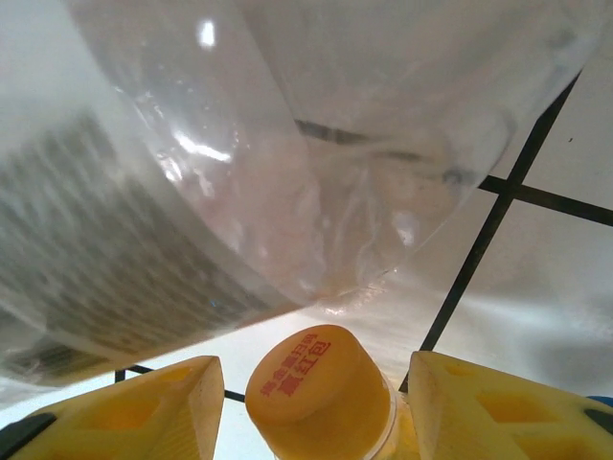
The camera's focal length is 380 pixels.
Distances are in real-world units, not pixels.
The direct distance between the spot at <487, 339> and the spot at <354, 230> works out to 2 inches.
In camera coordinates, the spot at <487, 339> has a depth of 5 inches.
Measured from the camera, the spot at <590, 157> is 4 inches away.
